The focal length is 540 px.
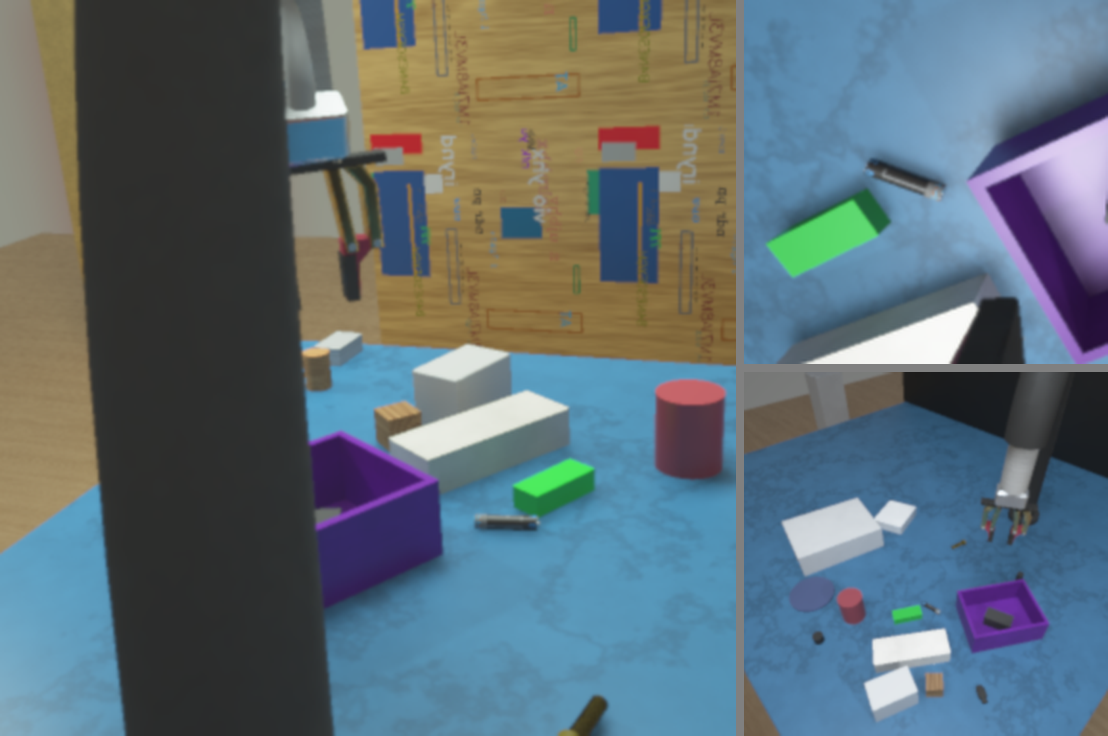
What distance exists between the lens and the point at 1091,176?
0.296 m

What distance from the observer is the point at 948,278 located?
355 mm

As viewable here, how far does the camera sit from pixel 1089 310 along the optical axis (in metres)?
0.310

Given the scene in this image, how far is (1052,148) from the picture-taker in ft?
0.795

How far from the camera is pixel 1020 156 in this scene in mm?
250

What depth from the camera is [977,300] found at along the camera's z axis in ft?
1.051

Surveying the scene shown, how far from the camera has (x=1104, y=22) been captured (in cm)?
26.6
